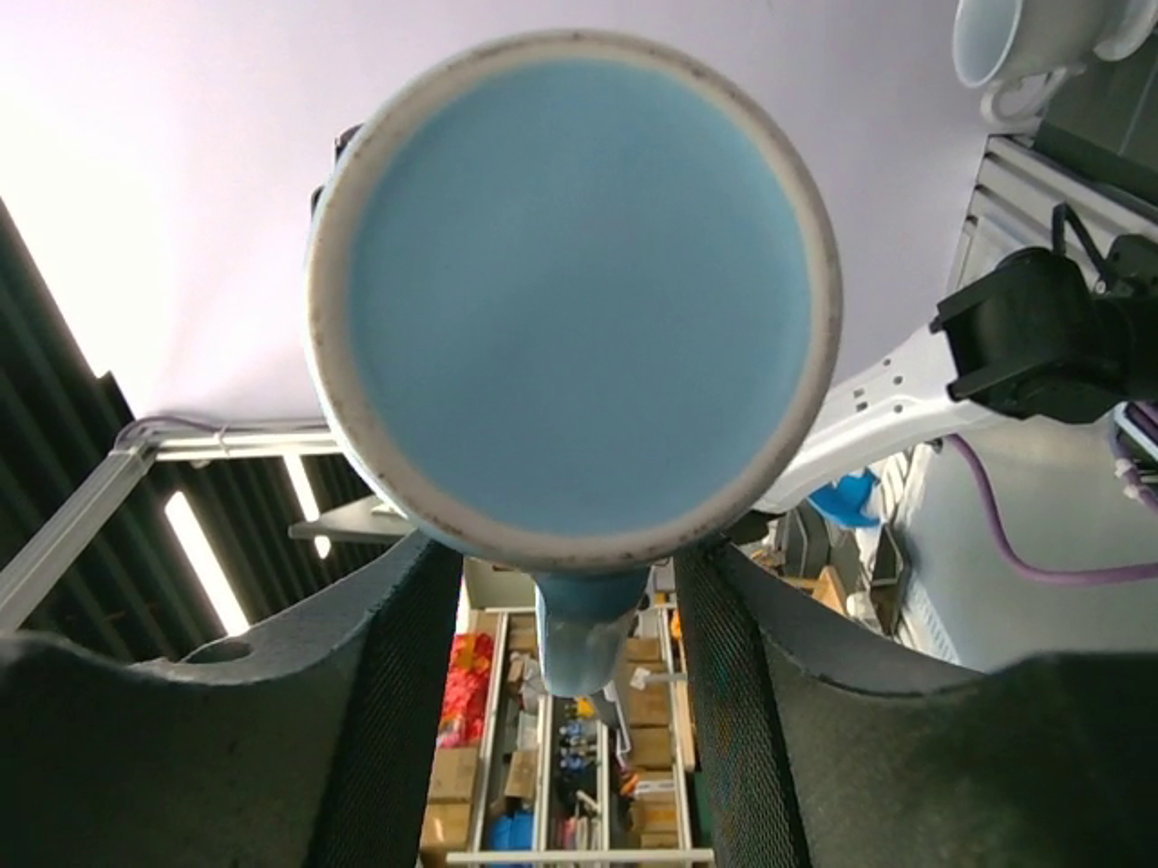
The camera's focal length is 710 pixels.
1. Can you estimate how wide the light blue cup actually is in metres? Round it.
0.06
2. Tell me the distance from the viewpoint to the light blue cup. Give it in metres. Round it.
0.08
